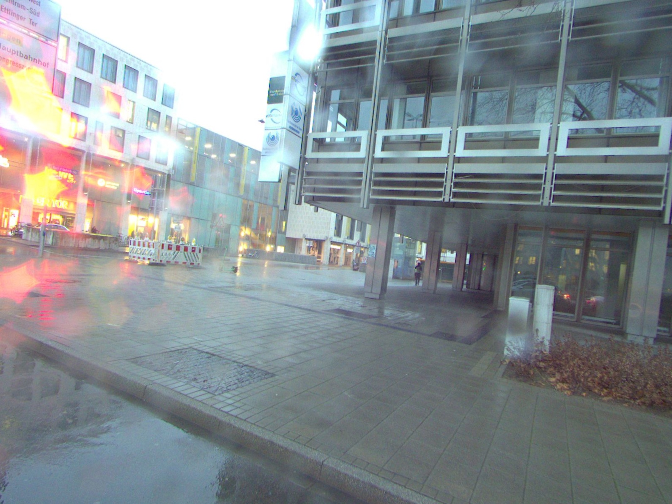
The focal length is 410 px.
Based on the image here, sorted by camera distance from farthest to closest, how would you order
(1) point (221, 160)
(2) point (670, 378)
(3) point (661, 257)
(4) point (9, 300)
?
(1) point (221, 160) → (3) point (661, 257) → (4) point (9, 300) → (2) point (670, 378)

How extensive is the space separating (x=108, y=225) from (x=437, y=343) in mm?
52159

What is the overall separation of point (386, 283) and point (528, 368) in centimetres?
847

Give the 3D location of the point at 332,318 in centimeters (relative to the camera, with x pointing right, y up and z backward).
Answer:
(-9, -143, -925)

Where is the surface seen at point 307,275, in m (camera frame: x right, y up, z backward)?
(-1.99, -1.56, -28.58)

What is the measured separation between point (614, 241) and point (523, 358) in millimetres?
11690

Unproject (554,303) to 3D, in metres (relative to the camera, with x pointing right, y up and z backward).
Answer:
(3.80, -0.87, -7.28)

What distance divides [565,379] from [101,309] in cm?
767

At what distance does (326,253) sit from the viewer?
75099mm

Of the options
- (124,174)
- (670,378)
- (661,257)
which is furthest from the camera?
(124,174)

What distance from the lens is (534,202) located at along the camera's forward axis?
10836mm

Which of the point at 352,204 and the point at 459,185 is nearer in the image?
the point at 459,185

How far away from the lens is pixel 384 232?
558 inches

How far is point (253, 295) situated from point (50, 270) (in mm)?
6385

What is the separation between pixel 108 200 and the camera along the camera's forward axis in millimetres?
50015

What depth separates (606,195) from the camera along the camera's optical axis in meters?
10.1

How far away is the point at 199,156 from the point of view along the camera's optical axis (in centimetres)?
6121

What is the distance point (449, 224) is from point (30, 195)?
41504 mm

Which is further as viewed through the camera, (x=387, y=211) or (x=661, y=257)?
(x=387, y=211)

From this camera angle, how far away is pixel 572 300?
14.0 metres

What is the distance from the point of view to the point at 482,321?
1172cm

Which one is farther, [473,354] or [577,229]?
[577,229]

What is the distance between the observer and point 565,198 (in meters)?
11.4
